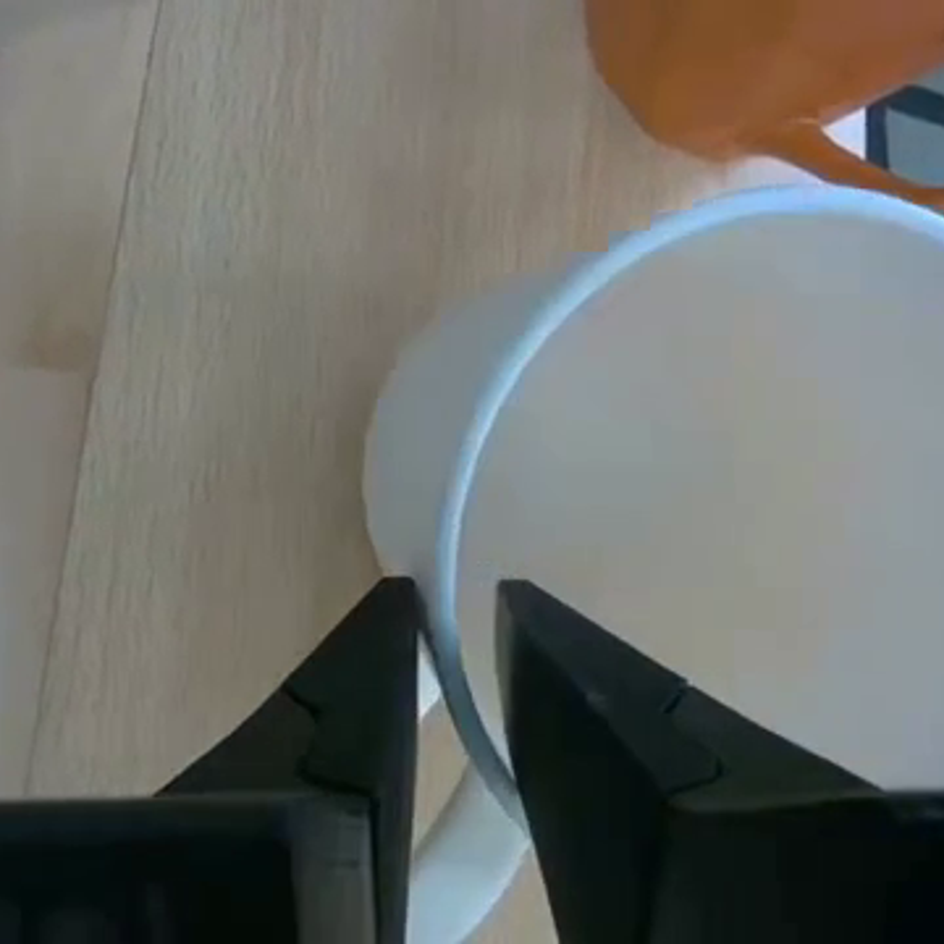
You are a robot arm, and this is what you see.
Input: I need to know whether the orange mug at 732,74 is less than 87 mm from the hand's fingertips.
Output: no
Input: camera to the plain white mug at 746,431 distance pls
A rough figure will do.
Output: 144 mm
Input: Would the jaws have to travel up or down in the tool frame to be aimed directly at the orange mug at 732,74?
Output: up
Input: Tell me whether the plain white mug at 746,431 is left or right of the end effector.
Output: right
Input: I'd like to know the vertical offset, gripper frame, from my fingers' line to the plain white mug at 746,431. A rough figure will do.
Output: 11 mm up
